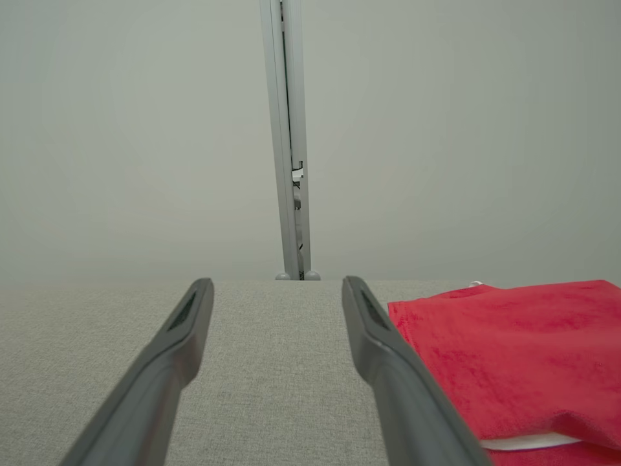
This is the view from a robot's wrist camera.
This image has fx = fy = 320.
Camera distance of the point at x=6, y=376, in mm? 282 mm
Find which of the point at x=34, y=134 and the point at x=607, y=430 lies farther from the camera. The point at x=34, y=134
Please tell me the depth of the point at x=169, y=290 as seen from the camera. I need it in mm. 453 mm
What distance is the point at x=75, y=239 from the camera at, in mm? 748 mm
How far away does the point at x=227, y=37 sit from the point where this was shot, in mm? 597 mm
Can you tell how far the point at x=192, y=302 is from the camera, in mm? 92 mm
If you measured straight from the point at x=607, y=430 to the point at x=75, y=239 with a ruler, what would you get, in mm? 955 mm
